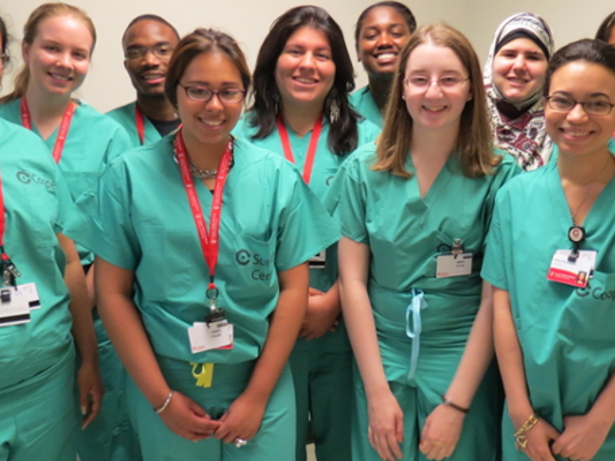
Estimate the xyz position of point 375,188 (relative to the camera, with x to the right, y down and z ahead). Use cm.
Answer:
(19, -12, 186)

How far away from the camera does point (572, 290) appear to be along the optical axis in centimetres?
155

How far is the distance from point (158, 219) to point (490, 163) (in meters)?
0.88

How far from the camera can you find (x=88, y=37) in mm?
2246

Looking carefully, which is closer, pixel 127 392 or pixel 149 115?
pixel 127 392

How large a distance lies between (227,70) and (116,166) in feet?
1.21

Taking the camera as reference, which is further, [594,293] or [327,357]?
[327,357]

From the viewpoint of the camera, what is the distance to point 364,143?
2181 millimetres

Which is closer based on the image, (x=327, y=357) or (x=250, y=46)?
(x=327, y=357)

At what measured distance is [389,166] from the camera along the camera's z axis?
1.84m

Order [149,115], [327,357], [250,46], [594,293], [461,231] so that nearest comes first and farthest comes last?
[594,293] → [461,231] → [327,357] → [149,115] → [250,46]

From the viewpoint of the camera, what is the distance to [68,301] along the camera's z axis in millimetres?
1796

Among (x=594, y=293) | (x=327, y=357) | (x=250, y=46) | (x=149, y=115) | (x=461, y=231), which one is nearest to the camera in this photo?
(x=594, y=293)

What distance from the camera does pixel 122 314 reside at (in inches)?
67.6

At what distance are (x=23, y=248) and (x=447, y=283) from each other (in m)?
1.06

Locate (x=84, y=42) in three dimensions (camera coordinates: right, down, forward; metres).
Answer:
(-0.70, -0.59, 2.22)

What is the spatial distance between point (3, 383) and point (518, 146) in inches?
61.0

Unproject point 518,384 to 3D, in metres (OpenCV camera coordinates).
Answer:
(0.52, 0.38, 1.66)

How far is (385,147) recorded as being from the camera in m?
1.89

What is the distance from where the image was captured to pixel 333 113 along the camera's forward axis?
7.44 ft

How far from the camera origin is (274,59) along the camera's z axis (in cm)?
220

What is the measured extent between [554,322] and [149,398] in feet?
3.28

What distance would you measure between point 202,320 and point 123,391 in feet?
2.35
